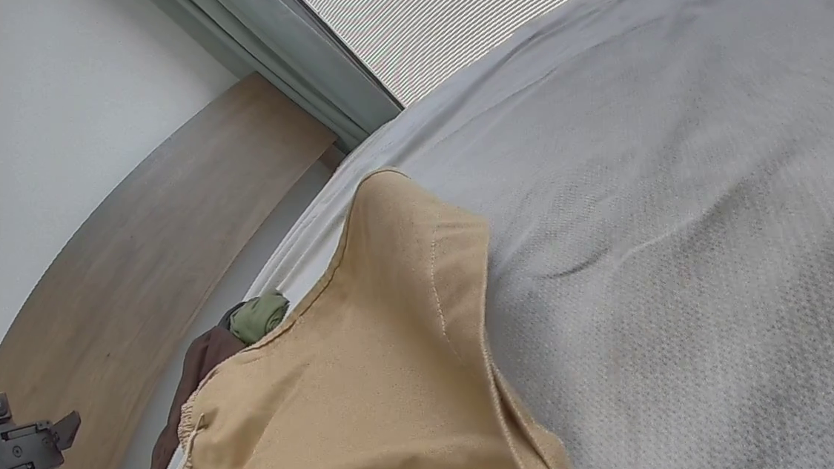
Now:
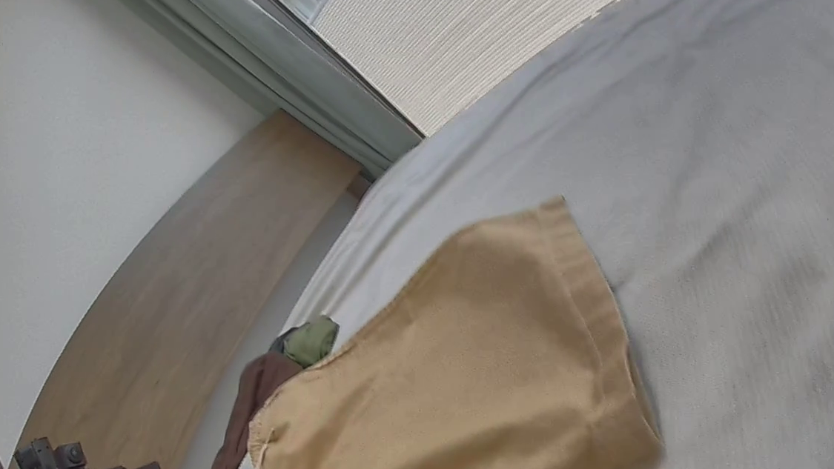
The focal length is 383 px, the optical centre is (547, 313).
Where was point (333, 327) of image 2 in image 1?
[283, 303]
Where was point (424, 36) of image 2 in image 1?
[410, 3]
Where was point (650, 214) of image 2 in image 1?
[637, 172]
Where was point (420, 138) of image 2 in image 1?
[399, 110]
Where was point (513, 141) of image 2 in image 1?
[488, 105]
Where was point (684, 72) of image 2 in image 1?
[685, 28]
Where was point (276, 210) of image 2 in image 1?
[244, 177]
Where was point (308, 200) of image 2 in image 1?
[277, 168]
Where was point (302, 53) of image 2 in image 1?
[281, 15]
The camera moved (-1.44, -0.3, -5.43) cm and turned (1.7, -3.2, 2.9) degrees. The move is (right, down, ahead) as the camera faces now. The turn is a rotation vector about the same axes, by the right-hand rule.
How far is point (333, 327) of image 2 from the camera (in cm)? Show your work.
Same point in image 1: (283, 303)
Lens distortion: too large to triangulate
Depth: about 55.6 cm
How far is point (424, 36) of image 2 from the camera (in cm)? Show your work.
Same point in image 1: (410, 3)
Lens distortion: too large to triangulate
Depth: about 102.9 cm
